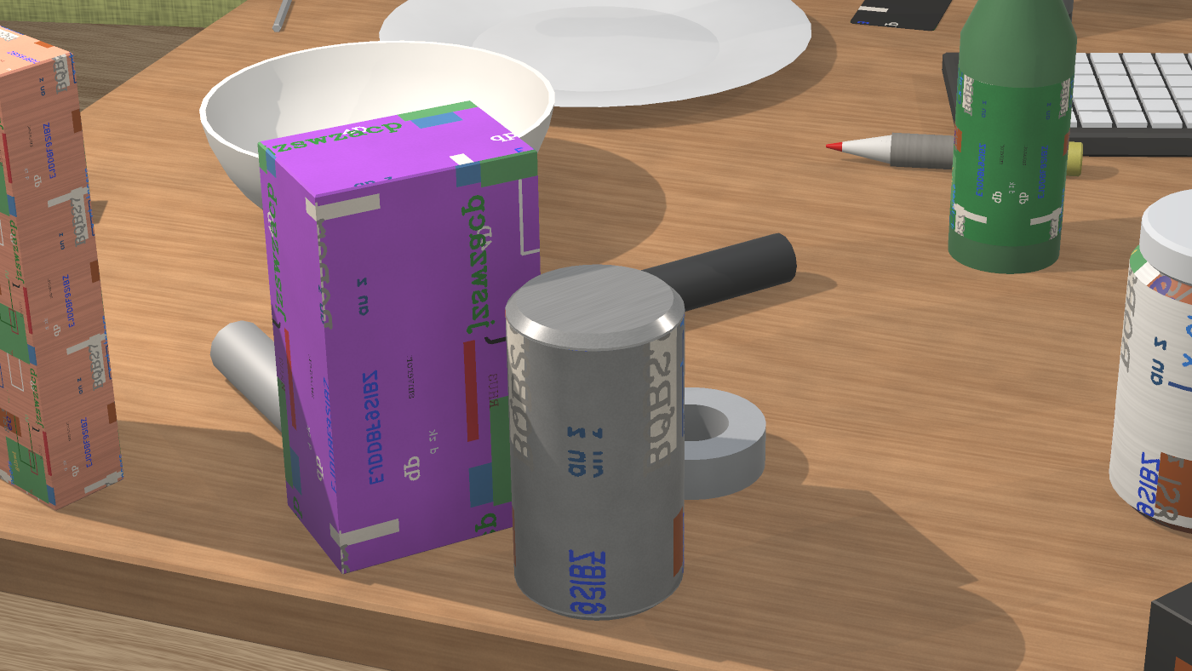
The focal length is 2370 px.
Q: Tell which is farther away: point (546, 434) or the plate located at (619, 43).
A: the plate located at (619, 43)
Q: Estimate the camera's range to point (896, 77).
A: approximately 1.411 m
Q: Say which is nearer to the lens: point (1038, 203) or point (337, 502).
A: point (337, 502)
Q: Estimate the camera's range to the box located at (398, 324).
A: approximately 0.894 m
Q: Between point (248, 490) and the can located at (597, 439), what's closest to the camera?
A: the can located at (597, 439)
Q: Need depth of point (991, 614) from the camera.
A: approximately 0.899 m
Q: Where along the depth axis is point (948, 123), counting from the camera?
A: approximately 1.344 m
